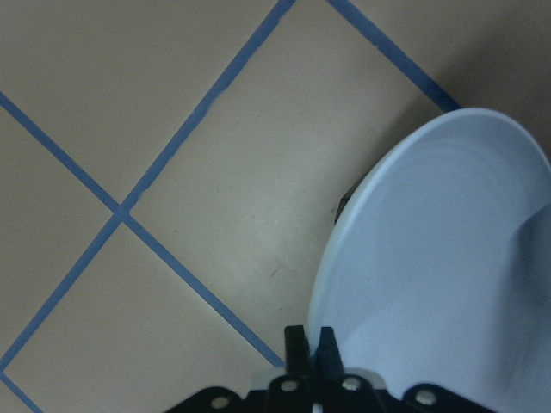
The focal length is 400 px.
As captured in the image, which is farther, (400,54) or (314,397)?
(400,54)

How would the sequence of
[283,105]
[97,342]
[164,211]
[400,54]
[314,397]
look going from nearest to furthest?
[314,397] → [400,54] → [283,105] → [164,211] → [97,342]

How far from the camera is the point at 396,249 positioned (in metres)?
0.195

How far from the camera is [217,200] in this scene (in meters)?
0.322

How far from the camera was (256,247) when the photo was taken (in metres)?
0.323

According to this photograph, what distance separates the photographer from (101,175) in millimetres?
339

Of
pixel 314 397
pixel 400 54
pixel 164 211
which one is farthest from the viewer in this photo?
pixel 164 211

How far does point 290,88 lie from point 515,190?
0.531 ft

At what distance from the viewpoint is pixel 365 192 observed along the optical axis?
0.165m

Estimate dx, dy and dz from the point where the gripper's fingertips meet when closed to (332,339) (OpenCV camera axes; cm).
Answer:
(0.8, -1.0, -1.5)

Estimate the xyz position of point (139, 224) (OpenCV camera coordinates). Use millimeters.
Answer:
(-119, 14, 341)

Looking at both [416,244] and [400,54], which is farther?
[400,54]

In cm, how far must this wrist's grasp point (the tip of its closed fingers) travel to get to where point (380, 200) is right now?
7.3

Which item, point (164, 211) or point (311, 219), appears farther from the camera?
point (164, 211)

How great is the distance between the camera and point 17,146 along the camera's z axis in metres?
0.350

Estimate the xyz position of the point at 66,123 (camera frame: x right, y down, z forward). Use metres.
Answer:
(-0.178, -0.071, 0.336)

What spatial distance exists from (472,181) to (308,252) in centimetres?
14.1

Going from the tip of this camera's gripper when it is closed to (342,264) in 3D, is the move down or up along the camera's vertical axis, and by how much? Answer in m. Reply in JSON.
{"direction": "up", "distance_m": 0.033}

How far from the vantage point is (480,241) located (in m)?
0.221

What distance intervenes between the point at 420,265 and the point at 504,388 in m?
0.103

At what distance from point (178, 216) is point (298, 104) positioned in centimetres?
13.4

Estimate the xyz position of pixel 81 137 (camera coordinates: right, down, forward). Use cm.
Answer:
(-16.5, -6.0, 33.6)

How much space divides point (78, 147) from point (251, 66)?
164 mm

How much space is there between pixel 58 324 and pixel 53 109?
0.658 ft

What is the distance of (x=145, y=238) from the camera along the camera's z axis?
34.3 centimetres

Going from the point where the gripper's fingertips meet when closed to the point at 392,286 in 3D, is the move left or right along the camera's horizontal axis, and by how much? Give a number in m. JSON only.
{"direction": "right", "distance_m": 0.044}

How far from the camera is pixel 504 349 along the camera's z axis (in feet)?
0.781
